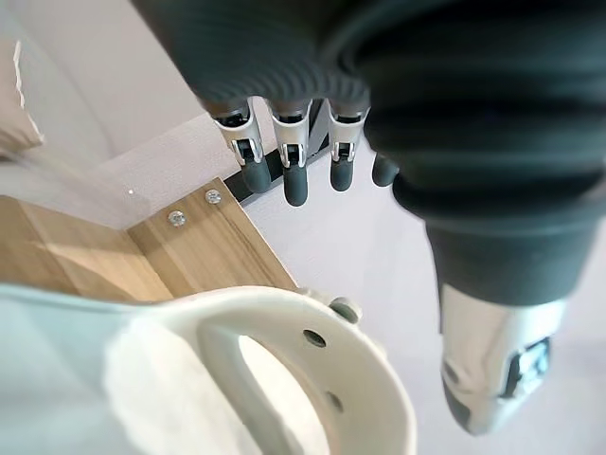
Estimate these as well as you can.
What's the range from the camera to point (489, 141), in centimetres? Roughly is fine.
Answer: 5 centimetres.
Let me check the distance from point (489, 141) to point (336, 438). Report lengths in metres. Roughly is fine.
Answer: 0.09 metres.
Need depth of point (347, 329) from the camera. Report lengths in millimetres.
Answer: 76 millimetres.
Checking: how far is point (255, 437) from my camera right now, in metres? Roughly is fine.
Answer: 0.08 metres.
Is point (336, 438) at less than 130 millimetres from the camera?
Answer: Yes.
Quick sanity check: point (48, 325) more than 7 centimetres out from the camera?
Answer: No.
